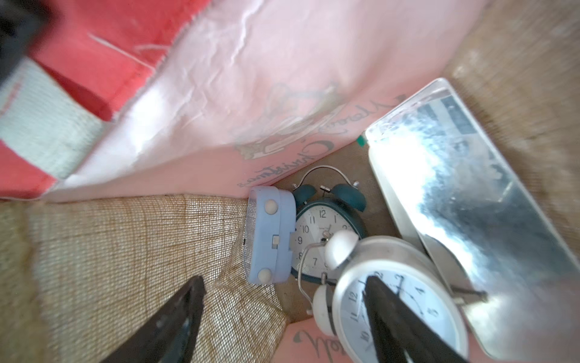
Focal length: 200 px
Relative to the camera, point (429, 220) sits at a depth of 14 centimetres.
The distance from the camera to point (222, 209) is 22 centimetres.
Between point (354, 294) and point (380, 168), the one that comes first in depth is point (354, 294).
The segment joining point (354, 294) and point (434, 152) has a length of 10 centimetres.
